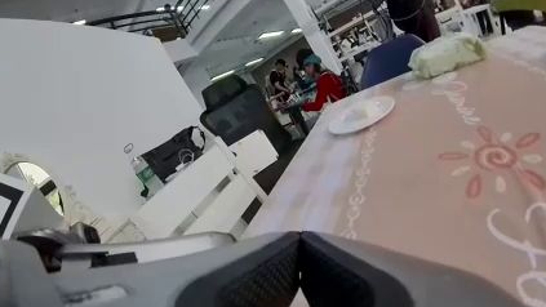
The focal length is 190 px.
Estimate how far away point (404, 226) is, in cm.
14.9
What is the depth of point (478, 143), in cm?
17.1
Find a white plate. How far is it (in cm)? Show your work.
Position in the image: (362, 114)
Opposite edges: (329, 132), (393, 100)
Size in pixels = √((393 − 329)² + (132 − 100)²) = 72 px
Actual size ≈ 15.3 cm
Depth = focal length × actual size ÷ size in pixels = 190 × 15.3 ÷ 72 = 40.4 cm
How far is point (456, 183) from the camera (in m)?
0.151
